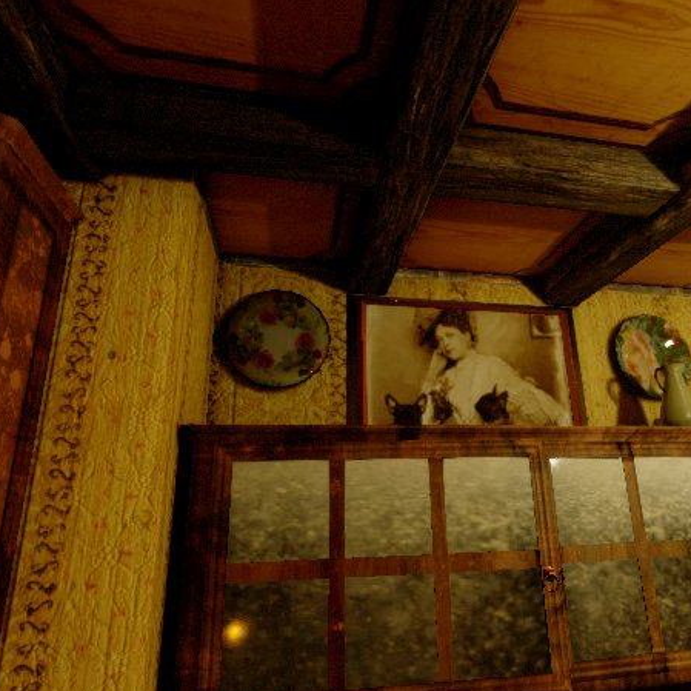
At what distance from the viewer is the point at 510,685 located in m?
1.09

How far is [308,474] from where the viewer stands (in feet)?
4.06

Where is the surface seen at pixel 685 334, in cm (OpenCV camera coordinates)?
(152, -5, 205)

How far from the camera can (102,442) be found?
3.71 feet

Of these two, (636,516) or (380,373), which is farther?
(380,373)

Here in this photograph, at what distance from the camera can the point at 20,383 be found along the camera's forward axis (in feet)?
3.48

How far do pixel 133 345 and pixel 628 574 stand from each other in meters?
1.42

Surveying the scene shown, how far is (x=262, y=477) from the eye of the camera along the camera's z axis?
1234 millimetres

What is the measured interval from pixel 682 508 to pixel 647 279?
1.11 metres

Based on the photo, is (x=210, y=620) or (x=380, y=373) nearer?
(x=210, y=620)

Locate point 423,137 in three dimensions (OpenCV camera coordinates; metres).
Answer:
(0.18, -0.47, 1.13)

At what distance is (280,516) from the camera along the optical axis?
47.5 inches

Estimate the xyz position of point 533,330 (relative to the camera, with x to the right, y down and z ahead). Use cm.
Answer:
(78, -6, 196)

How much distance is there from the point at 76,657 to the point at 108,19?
49.1 inches

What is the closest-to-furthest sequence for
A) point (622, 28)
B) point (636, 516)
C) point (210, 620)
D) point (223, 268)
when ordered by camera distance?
1. point (622, 28)
2. point (210, 620)
3. point (636, 516)
4. point (223, 268)

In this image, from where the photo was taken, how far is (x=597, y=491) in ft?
4.33

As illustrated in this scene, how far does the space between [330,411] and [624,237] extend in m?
1.15

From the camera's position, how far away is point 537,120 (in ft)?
4.04

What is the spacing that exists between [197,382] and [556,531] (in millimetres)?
1106

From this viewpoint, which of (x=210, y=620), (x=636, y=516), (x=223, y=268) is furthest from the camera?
(x=223, y=268)

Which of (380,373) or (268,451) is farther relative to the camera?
(380,373)

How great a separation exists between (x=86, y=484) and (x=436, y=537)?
0.80 m

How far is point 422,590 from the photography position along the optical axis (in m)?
1.16
